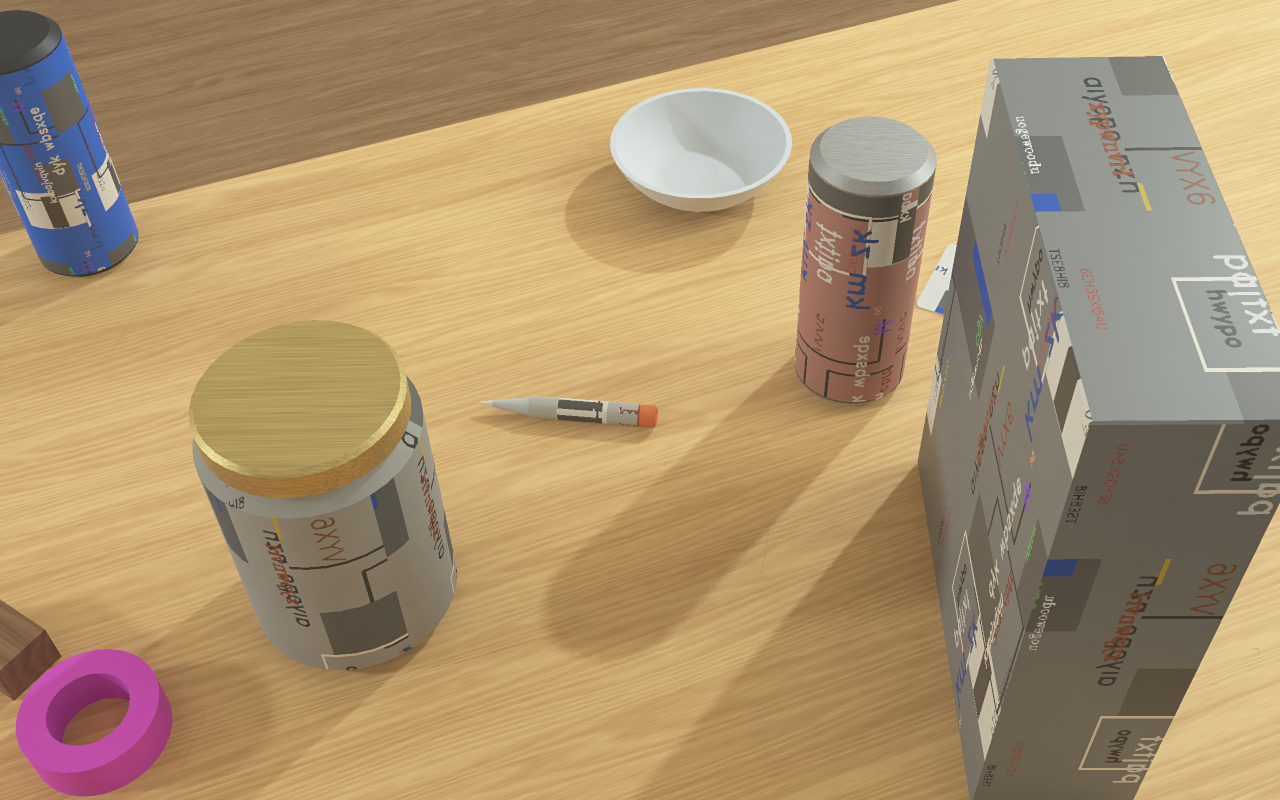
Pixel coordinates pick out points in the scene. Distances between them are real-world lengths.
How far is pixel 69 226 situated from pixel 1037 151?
501mm

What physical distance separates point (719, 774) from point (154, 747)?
221mm

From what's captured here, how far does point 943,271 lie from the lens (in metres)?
0.723

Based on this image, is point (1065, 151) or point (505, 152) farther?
point (505, 152)

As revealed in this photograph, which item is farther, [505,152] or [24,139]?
[505,152]

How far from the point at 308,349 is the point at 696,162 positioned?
33.1 cm

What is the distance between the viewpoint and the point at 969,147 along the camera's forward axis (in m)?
0.796

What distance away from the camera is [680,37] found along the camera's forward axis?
253.0cm

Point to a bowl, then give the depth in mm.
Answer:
(701, 148), 796 mm

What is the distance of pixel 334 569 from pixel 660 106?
381mm

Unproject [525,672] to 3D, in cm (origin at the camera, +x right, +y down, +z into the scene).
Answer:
(-4.7, 11.2, 56.7)

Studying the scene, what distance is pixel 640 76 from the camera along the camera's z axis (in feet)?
8.037

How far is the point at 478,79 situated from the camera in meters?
2.458

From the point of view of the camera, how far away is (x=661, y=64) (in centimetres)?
247.3

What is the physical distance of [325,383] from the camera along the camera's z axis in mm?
507

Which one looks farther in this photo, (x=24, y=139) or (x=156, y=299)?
(x=156, y=299)

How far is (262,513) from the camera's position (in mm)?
491

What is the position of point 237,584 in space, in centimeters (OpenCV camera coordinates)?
(-17.5, 8.0, 60.2)
